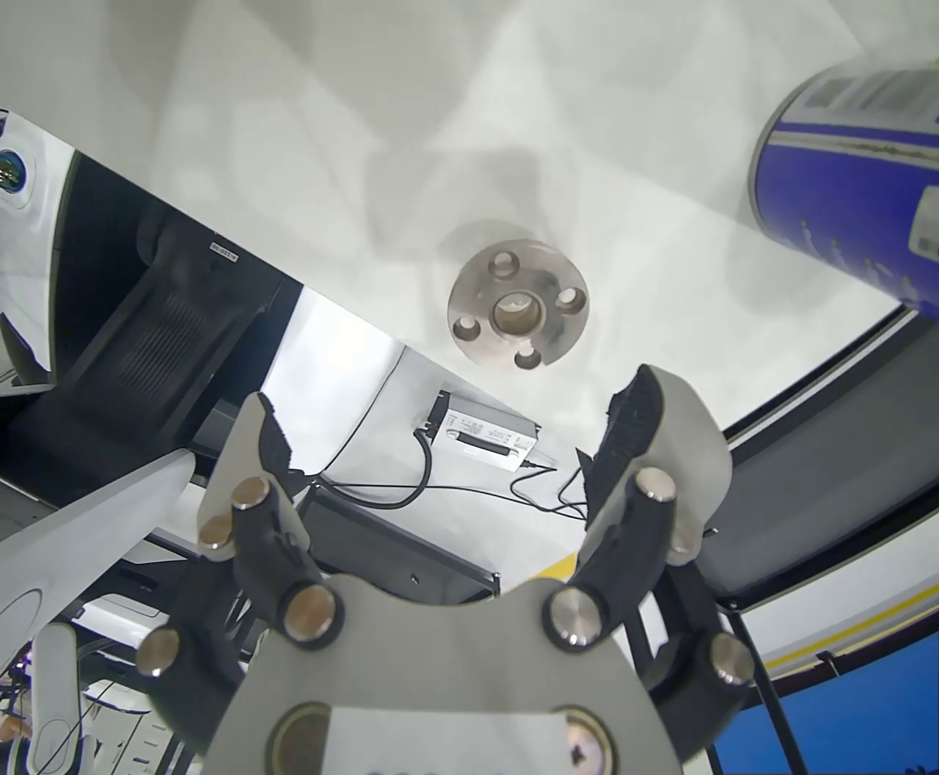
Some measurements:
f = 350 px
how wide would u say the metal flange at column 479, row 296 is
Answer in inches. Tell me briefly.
The width of the metal flange at column 479, row 296 is 2.2 inches.
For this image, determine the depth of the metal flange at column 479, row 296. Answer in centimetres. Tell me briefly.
Looking through the camera, the metal flange at column 479, row 296 is about 14.0 centimetres away.
